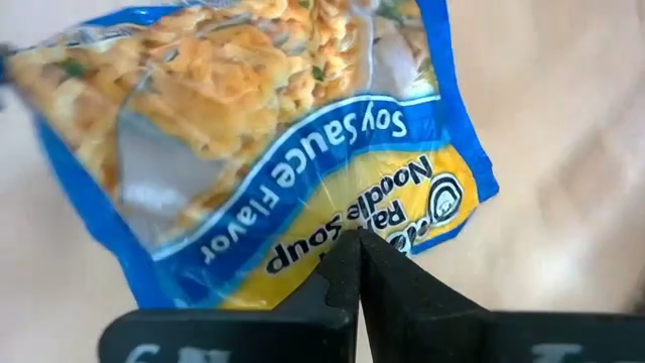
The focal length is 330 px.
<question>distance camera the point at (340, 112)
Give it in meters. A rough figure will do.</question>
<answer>Roughly 0.12 meters.</answer>
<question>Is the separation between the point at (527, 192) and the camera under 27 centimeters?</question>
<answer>yes</answer>
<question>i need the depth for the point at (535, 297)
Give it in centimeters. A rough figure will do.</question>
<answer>Its depth is about 16 centimeters.</answer>
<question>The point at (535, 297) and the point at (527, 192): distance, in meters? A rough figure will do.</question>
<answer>The distance is about 0.05 meters.</answer>
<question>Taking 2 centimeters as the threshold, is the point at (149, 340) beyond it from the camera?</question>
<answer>yes</answer>
